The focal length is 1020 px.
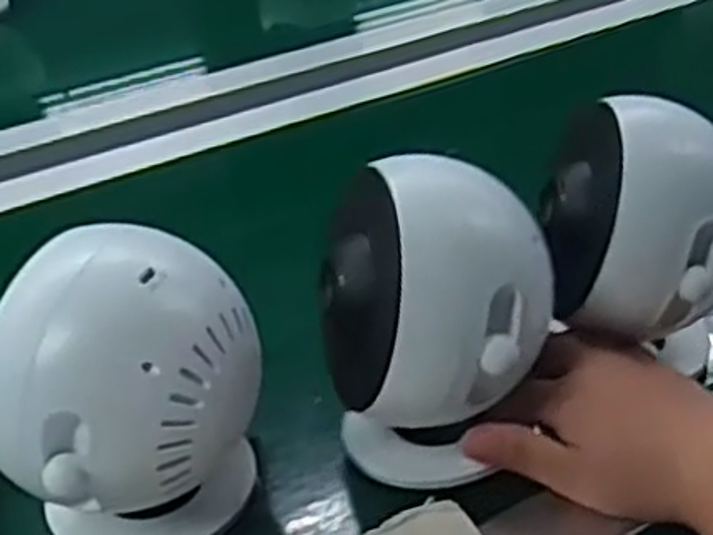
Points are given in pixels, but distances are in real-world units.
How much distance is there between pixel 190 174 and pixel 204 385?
0.600 meters

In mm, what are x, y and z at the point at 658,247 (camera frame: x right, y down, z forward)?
(132, -9, 438)

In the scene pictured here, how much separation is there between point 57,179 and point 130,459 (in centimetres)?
44.3

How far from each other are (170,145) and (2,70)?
0.329 metres

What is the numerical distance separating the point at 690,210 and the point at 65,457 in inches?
10.97

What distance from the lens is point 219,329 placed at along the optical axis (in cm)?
40.4

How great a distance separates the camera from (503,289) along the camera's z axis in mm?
403

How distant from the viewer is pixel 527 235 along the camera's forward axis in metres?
0.428

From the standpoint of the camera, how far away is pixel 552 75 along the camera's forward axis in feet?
5.287

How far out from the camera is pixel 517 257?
416 millimetres

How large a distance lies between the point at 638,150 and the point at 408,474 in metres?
0.178

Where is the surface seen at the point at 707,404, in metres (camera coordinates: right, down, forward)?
(0.153, 0.059, 0.432)

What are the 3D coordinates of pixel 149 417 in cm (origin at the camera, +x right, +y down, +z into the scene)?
(-7.6, 5.6, 38.2)

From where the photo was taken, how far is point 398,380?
402 mm

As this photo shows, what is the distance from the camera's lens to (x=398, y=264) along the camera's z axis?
39.8cm

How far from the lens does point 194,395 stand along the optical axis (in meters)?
0.391

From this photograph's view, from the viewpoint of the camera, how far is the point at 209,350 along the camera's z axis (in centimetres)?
39.7

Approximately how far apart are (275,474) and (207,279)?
0.612 meters
